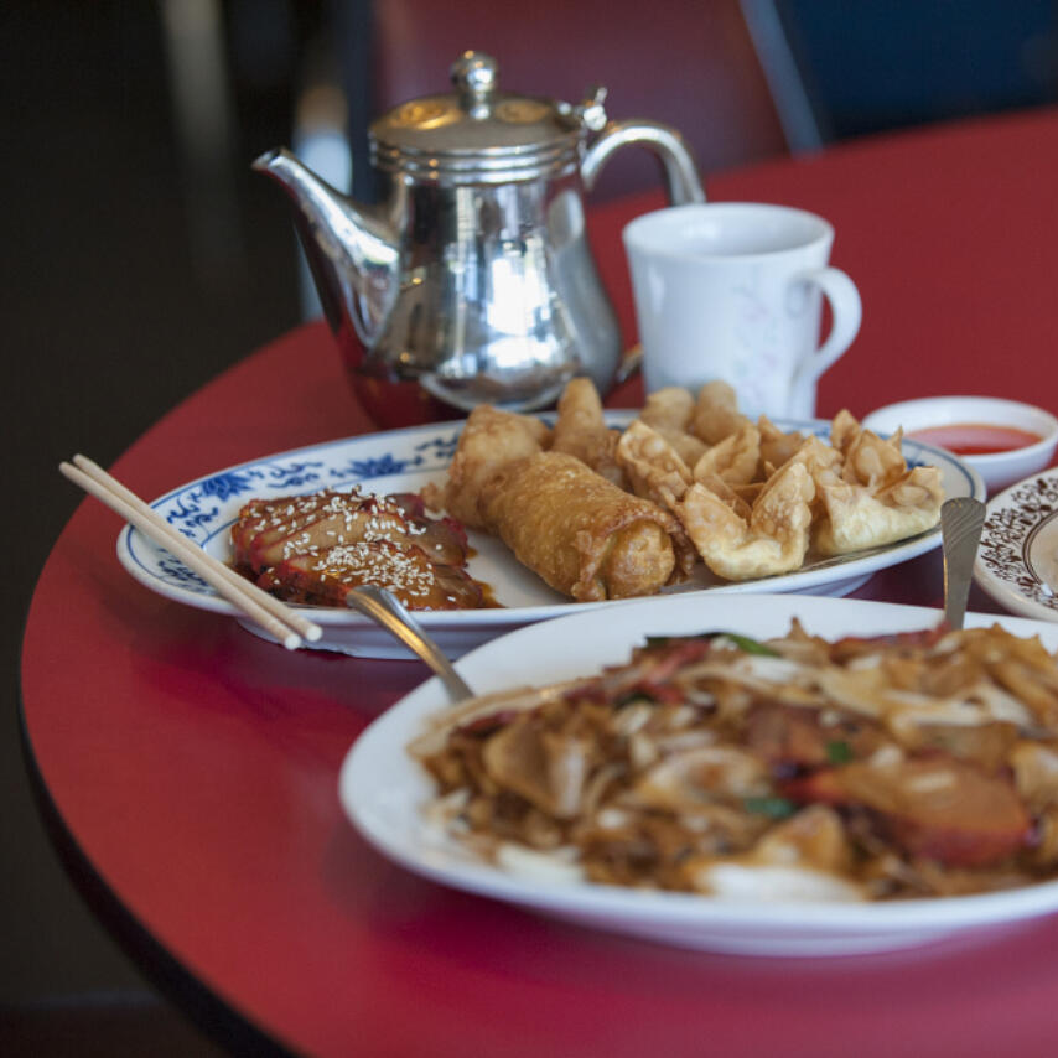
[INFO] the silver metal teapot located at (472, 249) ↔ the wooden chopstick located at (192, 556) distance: 22 cm
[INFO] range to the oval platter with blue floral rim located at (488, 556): 90 cm
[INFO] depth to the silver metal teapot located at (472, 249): 98 cm
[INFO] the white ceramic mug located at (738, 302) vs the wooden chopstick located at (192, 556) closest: the wooden chopstick
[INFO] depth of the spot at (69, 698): 78 cm
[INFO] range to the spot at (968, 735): 66 cm
